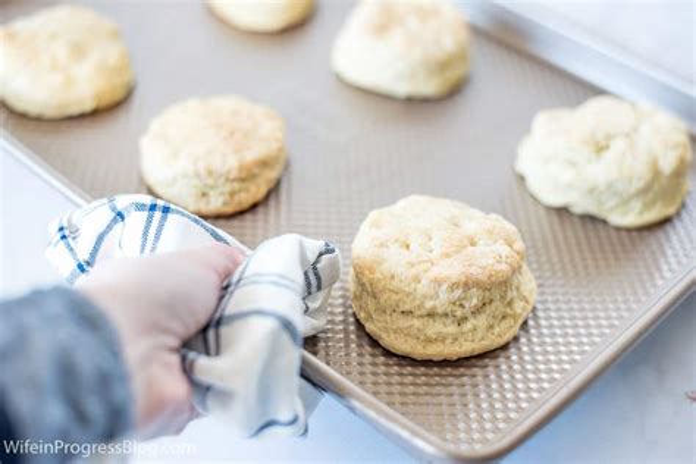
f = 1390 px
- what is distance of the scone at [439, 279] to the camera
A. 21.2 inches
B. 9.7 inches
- A.
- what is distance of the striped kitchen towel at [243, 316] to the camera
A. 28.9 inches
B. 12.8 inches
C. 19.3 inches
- C.
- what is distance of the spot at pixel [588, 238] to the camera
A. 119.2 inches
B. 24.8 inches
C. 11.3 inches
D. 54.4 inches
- B.
